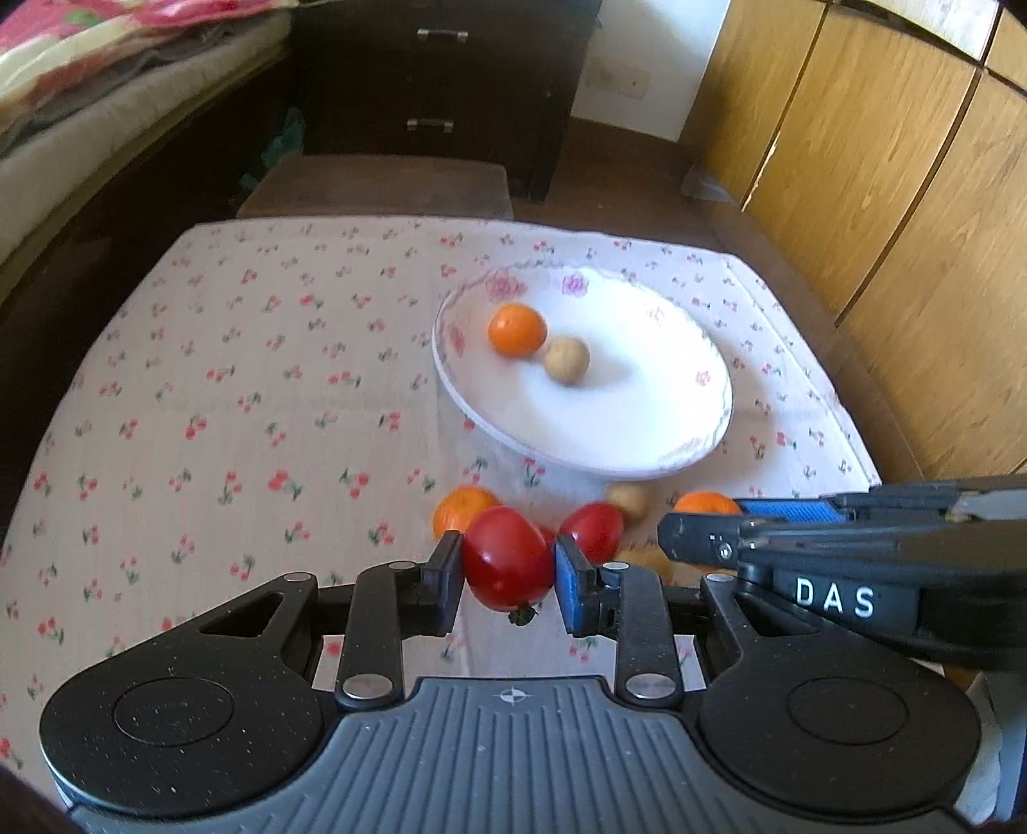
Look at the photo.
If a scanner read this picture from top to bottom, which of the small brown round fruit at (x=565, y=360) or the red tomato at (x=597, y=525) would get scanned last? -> the red tomato
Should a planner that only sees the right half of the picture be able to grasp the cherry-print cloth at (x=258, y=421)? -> no
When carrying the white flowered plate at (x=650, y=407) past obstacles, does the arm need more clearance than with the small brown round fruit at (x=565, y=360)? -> yes
